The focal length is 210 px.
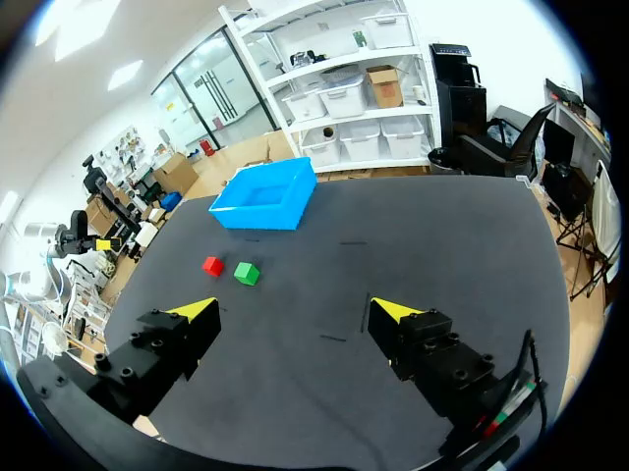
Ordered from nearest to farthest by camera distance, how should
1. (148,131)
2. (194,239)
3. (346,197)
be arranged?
(346,197) → (194,239) → (148,131)

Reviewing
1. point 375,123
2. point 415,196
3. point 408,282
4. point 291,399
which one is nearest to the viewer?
point 291,399

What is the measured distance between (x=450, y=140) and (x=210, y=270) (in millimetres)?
1570

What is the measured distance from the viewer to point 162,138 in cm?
363.3

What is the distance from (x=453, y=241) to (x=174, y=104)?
503.9 cm

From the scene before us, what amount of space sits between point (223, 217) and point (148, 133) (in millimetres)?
4892

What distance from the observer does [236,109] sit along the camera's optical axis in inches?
126.84

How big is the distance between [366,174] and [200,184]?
2.438 m

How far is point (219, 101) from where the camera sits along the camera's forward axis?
123.44 inches

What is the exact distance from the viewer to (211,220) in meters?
0.581

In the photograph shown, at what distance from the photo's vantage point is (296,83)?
155.2 cm

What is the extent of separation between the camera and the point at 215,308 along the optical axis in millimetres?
103

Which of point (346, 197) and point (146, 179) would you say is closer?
point (346, 197)

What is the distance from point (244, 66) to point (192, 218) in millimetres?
3296

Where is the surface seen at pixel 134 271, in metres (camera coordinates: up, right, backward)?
(-0.164, -0.657, -0.601)

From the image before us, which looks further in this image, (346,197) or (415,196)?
(346,197)

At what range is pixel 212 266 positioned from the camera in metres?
0.402

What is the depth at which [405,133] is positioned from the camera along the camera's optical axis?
1.187 meters

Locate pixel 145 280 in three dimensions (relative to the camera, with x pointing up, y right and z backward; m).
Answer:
(-0.168, -0.515, -0.526)

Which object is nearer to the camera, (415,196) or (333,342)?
(333,342)

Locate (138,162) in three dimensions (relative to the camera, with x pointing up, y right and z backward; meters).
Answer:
(1.460, -3.583, -3.295)

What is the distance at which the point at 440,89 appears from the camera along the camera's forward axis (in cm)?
96.1

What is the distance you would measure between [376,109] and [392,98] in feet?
0.440
